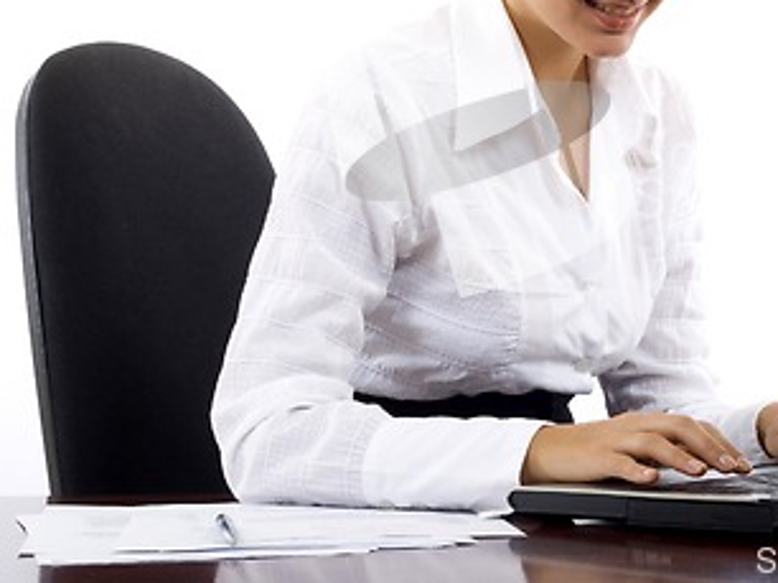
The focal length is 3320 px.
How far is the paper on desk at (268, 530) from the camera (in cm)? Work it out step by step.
Endpoints: (25, 536), (509, 523)
True size ≈ 33.1 cm
Size in the image = √((509 − 25)² + (536 − 523)²) = 484 px
Depth = focal length × true size ÷ size in the image = 3320 × 33.1 ÷ 484 = 227.0 cm
